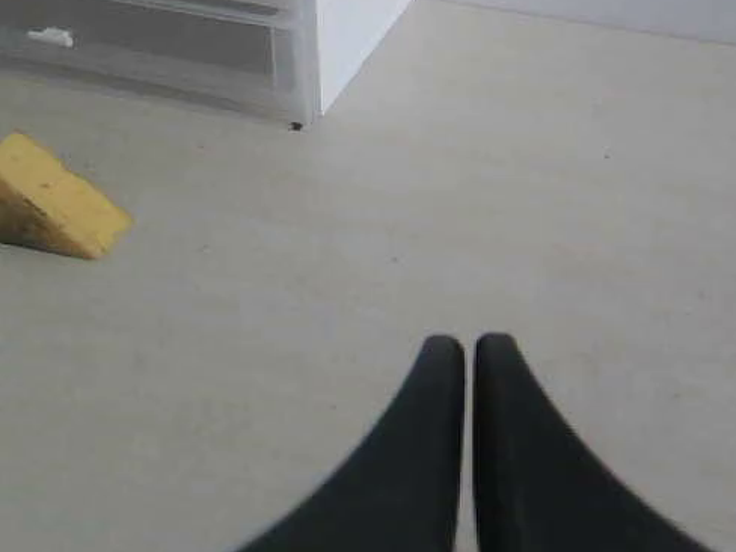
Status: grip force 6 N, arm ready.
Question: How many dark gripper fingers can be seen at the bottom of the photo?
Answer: There are two dark gripper fingers.

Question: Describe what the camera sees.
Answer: The camera looks over a pale, mostly bare surface with a few small dark specks. A yellow, spongy-looking block is at the left edge, and part of a white and see-through structure is at the top left. Dark gripper fingers reach in from the bottom.

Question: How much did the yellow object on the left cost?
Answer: Can't tell from the photo.

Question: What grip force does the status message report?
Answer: The reported grip force is 6 N.

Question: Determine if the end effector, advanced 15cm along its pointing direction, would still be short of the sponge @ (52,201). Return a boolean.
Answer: true

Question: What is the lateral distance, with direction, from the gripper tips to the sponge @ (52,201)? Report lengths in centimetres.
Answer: left 20.7cm

